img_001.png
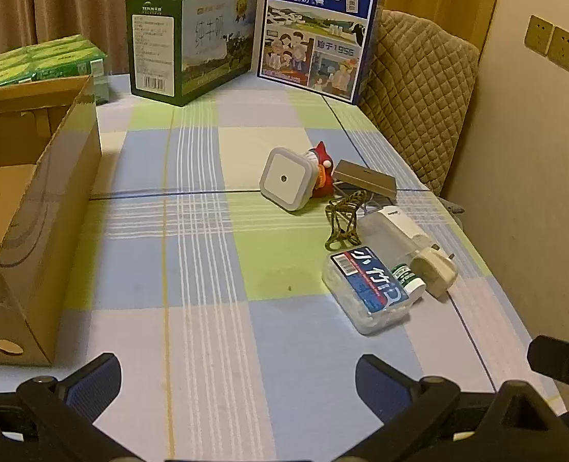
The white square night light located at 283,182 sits 462 mm from the camera.
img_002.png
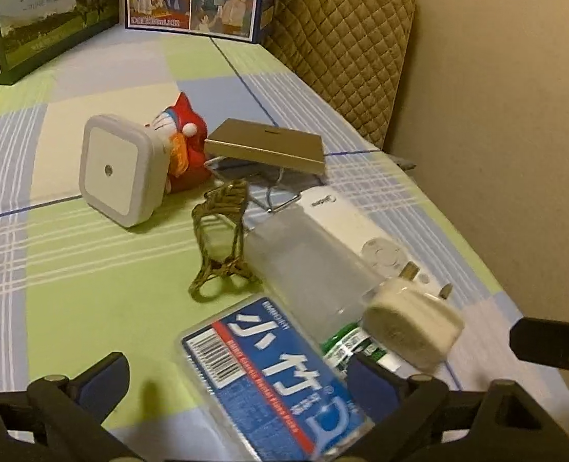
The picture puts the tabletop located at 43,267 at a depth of 205 mm.
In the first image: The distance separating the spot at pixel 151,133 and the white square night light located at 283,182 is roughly 253 mm.
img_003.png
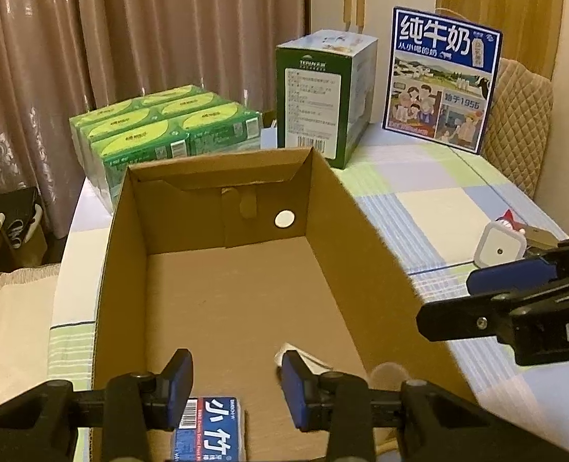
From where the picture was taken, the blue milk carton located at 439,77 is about 708 mm away.
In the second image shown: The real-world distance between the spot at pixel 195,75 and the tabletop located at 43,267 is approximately 303 mm.
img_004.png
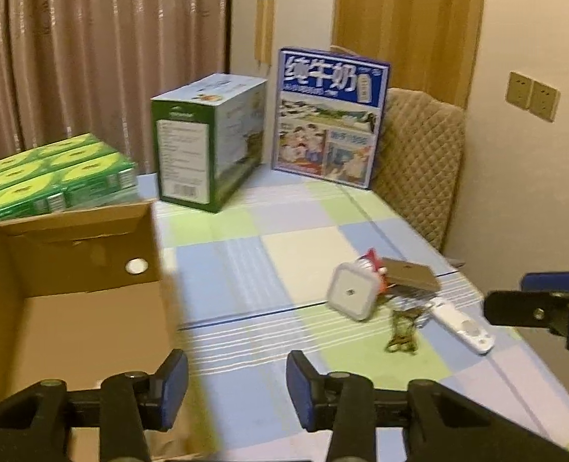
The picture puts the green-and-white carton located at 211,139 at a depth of 617 mm.
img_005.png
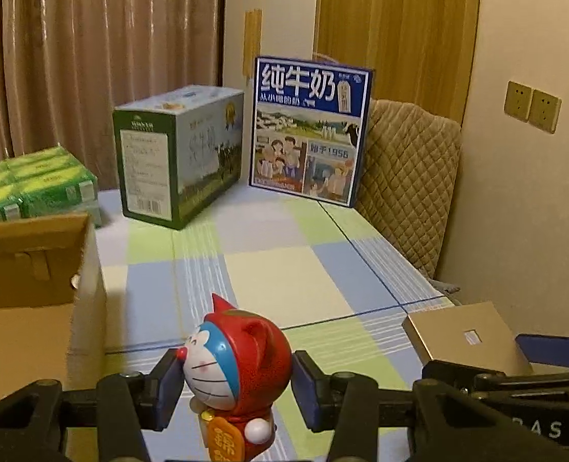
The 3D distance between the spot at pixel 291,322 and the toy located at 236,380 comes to 355 mm.
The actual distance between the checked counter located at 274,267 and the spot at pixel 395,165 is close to 496 mm.
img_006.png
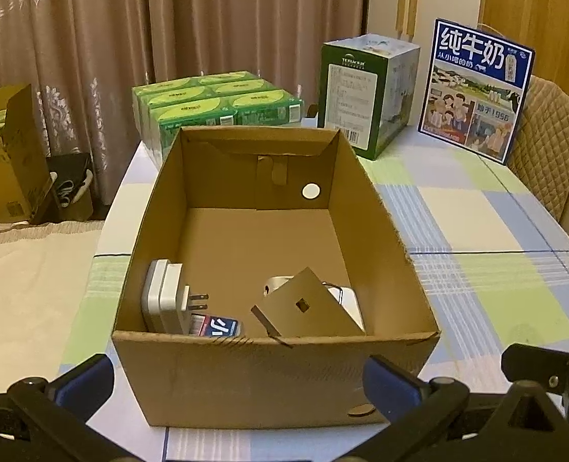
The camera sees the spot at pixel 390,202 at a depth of 606 mm.
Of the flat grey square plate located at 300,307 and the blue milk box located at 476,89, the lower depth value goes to the flat grey square plate.
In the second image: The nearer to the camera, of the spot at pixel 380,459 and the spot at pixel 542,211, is the spot at pixel 380,459.
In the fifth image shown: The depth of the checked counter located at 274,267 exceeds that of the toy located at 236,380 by 449 mm.
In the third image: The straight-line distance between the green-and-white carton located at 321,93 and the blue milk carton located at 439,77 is 303 mm.
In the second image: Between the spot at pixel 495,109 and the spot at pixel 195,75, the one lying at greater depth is the spot at pixel 495,109.
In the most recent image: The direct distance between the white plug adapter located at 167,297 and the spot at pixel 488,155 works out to 790 mm.
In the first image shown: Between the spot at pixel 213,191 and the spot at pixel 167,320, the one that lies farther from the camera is the spot at pixel 213,191.
